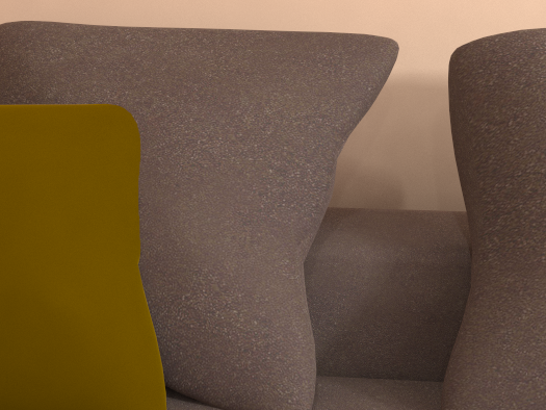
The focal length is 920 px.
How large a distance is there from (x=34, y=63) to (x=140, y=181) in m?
0.32

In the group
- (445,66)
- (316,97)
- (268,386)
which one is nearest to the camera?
(268,386)

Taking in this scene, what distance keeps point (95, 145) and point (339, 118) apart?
0.39 m

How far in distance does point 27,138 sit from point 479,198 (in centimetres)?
69

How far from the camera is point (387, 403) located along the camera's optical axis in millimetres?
1429

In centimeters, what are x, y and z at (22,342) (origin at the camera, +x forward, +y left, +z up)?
(125, 35, -19)

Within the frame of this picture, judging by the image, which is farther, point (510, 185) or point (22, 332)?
point (510, 185)

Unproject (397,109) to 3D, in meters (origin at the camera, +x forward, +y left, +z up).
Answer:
(1.91, -0.25, 0.19)

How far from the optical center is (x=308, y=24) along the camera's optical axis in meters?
1.87

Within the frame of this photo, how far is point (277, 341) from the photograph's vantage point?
53.6 inches

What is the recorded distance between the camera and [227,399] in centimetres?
137

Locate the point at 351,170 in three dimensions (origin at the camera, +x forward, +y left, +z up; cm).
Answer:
(194, -16, 7)

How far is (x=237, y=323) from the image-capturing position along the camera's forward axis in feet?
4.46

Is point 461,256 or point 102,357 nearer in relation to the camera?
point 102,357

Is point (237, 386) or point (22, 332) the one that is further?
point (237, 386)

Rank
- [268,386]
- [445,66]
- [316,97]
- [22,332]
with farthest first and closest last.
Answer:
[445,66] > [316,97] > [268,386] > [22,332]

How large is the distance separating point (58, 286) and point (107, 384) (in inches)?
6.0

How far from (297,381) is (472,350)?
0.25 meters

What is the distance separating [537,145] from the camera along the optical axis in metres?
1.35

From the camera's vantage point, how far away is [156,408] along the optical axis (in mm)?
1301

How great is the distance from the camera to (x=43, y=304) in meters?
1.25

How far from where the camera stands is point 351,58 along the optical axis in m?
1.53

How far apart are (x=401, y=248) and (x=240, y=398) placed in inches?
14.5
